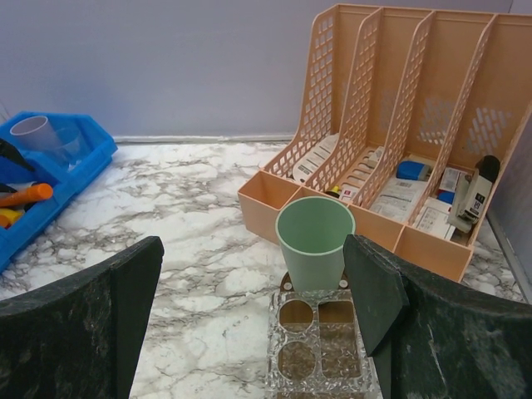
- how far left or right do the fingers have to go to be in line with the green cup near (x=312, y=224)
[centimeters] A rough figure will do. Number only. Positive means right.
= +7
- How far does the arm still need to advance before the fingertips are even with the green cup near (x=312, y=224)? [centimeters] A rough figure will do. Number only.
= 16
